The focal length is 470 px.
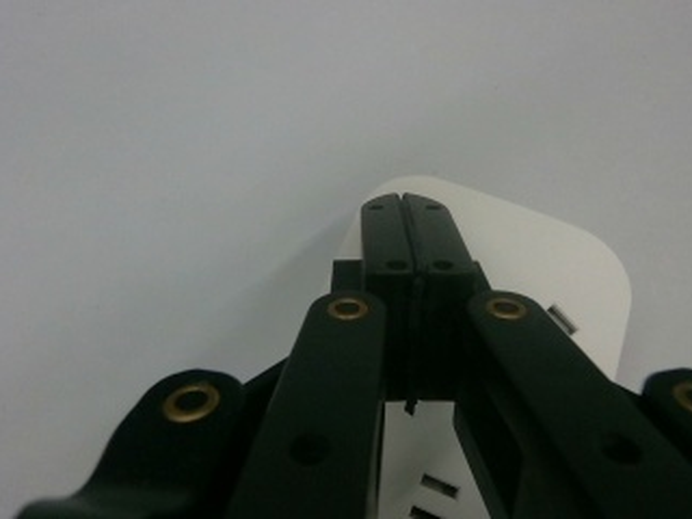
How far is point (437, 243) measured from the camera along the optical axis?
0.298 ft

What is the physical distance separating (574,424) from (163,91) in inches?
6.85

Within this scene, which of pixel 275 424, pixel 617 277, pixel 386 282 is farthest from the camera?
pixel 617 277

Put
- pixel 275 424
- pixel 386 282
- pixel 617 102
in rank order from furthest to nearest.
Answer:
1. pixel 617 102
2. pixel 386 282
3. pixel 275 424

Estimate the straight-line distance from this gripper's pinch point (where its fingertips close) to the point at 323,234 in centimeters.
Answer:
4.6

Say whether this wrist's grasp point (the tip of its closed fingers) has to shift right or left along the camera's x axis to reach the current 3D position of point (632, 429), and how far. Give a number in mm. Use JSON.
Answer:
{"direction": "right", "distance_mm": 23}

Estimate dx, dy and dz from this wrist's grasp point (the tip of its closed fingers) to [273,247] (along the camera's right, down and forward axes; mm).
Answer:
(-33, 1, 42)

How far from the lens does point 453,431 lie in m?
0.087

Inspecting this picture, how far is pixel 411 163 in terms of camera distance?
15.8 centimetres

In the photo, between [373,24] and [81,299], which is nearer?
[81,299]

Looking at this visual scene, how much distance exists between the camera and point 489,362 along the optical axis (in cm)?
6.8

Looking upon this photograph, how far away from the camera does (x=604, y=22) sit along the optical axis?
17.5cm

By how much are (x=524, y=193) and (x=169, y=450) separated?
5.20 inches

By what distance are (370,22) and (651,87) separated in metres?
0.107

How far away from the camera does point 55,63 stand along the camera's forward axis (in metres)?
0.184

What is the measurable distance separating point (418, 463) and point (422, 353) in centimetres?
2.0

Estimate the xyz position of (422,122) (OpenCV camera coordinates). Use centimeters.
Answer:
(2.7, -4.8, 16.4)

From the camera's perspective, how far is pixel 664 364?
13.0 centimetres

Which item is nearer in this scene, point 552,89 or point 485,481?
point 485,481

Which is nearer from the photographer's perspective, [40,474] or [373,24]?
[40,474]

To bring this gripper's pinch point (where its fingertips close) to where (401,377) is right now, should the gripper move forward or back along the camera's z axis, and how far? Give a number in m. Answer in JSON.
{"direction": "back", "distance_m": 0.020}

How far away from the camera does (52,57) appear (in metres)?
0.185

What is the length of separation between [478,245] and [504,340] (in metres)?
0.049

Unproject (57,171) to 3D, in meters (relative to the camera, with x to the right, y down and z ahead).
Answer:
(-0.099, -0.030, 0.166)

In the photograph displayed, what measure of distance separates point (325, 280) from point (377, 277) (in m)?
0.062

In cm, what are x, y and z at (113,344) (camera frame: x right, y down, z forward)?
(-6.9, 2.5, 14.2)

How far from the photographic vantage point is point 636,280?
0.455ft
